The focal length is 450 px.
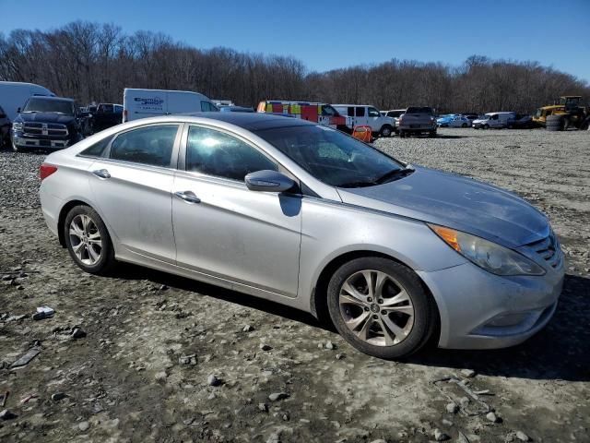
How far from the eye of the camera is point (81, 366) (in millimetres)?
2885

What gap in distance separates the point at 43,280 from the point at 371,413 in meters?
3.36

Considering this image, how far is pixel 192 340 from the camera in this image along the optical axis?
3.24 metres

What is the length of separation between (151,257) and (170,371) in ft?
4.19

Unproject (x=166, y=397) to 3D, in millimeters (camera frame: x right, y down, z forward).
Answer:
(-740, 1010, 2592)

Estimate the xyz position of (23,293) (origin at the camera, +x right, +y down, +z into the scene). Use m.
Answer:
(-2.38, 0.64, 3.96)

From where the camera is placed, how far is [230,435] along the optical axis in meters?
2.30

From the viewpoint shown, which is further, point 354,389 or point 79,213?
point 79,213

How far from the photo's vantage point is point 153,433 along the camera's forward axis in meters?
2.30

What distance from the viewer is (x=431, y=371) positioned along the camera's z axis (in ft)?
9.27

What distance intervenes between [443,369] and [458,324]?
0.37 m

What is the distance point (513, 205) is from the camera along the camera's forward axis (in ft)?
11.2

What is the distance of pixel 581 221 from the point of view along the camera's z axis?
652 centimetres

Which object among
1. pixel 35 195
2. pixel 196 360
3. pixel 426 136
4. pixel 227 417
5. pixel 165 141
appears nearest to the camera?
pixel 227 417

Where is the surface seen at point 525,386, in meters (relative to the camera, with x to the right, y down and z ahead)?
(1.37, 0.98, 2.68)

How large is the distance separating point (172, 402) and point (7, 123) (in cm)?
1783

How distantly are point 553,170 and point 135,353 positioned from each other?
1241 cm

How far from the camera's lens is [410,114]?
2922 cm

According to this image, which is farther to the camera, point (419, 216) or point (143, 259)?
point (143, 259)

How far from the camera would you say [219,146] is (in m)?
3.59

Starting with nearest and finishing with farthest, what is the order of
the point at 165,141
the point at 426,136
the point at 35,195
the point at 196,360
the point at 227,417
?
1. the point at 227,417
2. the point at 196,360
3. the point at 165,141
4. the point at 35,195
5. the point at 426,136

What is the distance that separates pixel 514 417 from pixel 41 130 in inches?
616
